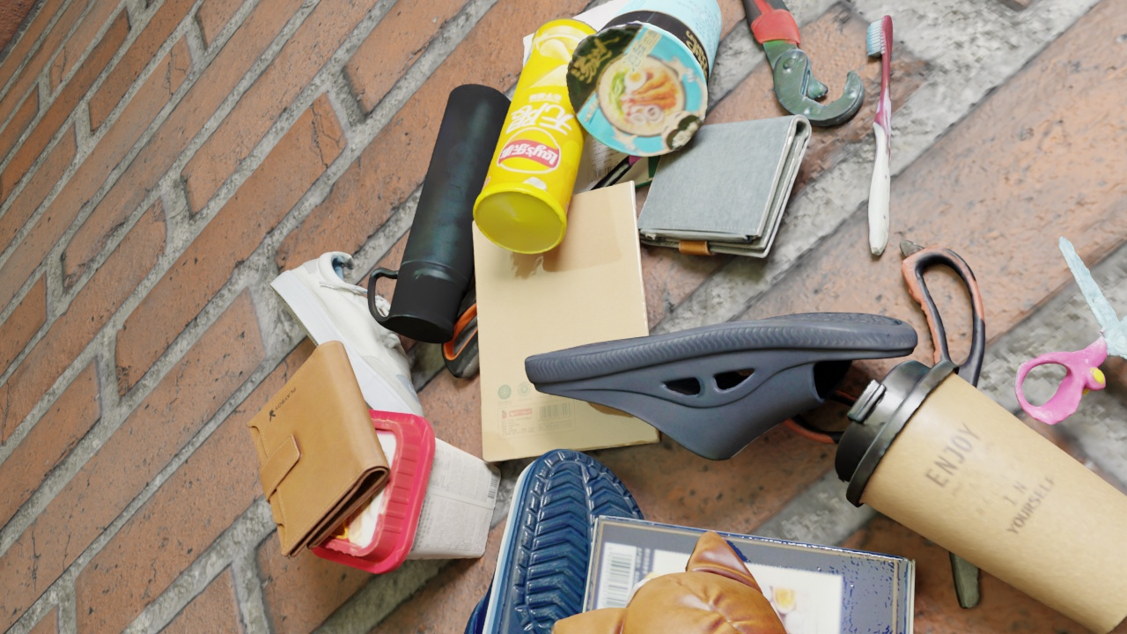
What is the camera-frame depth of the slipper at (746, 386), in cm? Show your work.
Opposite edges: (538, 391), (916, 331)
Physical span across the line of sight: about 24.7 cm
Span in the image = sqrt((916 - 538)^2 + (391 - 331)^2) = 383 px
Focal length: about 810 px
Distance from the camera = focal length * physical span / span in the image = 810 * 24.7 / 383 = 52.2 cm
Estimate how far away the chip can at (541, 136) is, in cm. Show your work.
Opposite edges: (583, 22), (507, 250)
Physical span across the line of sight: about 19.7 cm
Span in the image = sqrt((583 - 507)^2 + (250 - 22)^2) = 240 px
Distance from the camera = focal length * physical span / span in the image = 810 * 19.7 / 240 = 66.5 cm
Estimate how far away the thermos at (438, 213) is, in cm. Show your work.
Opposite edges: (489, 87), (400, 334)
Physical span across the line of sight: about 24.2 cm
Span in the image = sqrt((489 - 400)^2 + (334 - 87)^2) = 263 px
Distance from the camera = focal length * physical span / span in the image = 810 * 24.2 / 263 = 74.5 cm
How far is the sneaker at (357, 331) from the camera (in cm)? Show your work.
Opposite edges: (324, 252), (419, 415)
Physical span across the line of sight: about 18.0 cm
Span in the image = sqrt((419 - 324)^2 + (415 - 252)^2) = 189 px
Distance from the camera = focal length * physical span / span in the image = 810 * 18.0 / 189 = 77.1 cm
